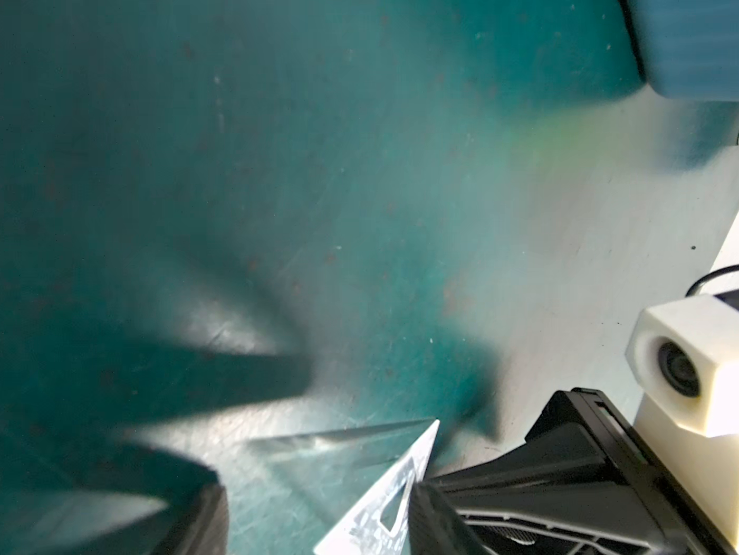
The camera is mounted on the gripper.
The triangle at <358, 544> lies roughly 0.069 metres from the fingertips.
